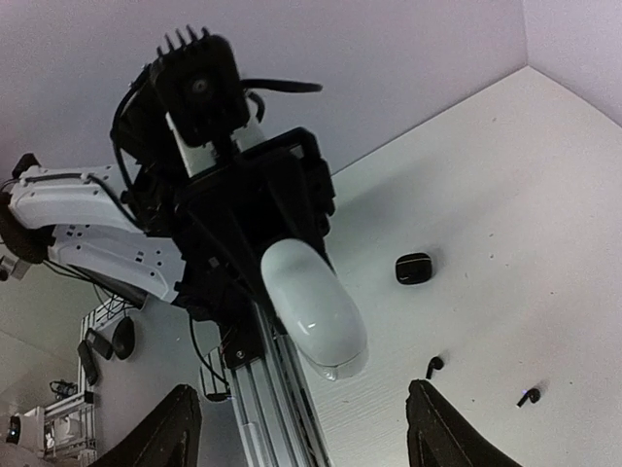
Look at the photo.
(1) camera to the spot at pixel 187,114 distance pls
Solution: Roughly 13.8 cm from the viewpoint.
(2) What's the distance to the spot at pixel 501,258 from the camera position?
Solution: Its depth is about 41.8 cm.
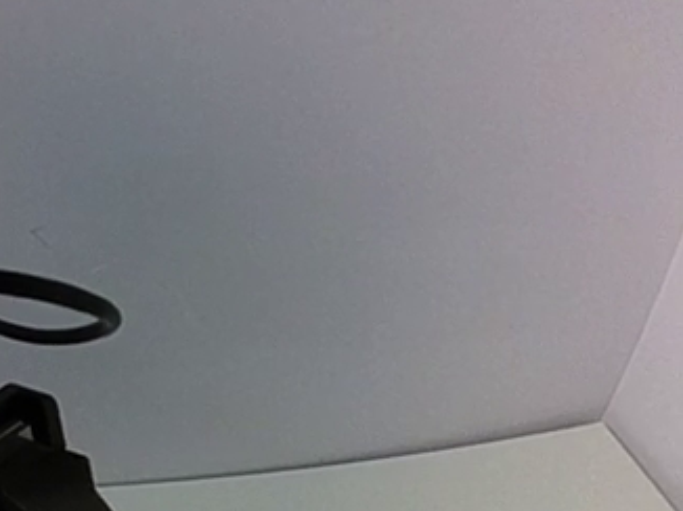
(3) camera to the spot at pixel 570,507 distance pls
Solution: Roughly 61.8 cm from the viewpoint.
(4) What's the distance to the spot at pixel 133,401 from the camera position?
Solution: Its depth is about 50.9 cm.
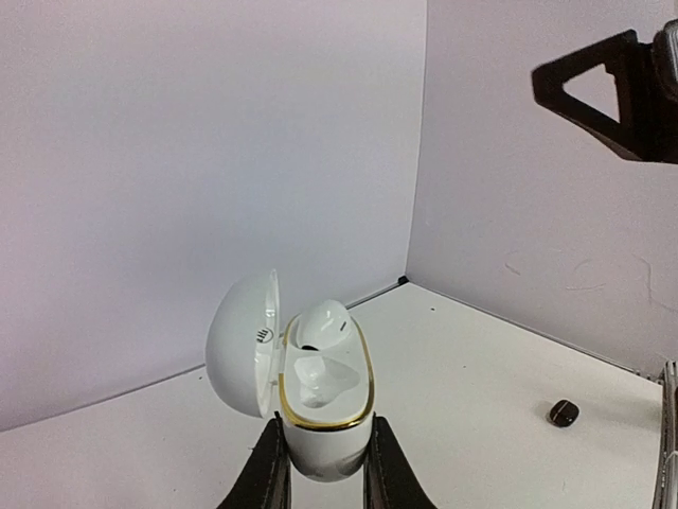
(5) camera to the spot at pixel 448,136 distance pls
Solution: Roughly 83.0 cm from the viewpoint.
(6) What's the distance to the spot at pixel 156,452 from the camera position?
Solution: Its depth is about 39.1 cm.
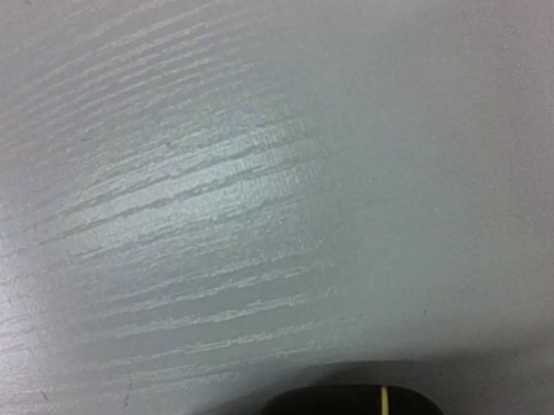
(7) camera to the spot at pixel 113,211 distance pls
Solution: Roughly 9.2 cm from the viewpoint.
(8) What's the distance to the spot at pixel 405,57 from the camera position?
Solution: Its depth is about 7.6 cm.
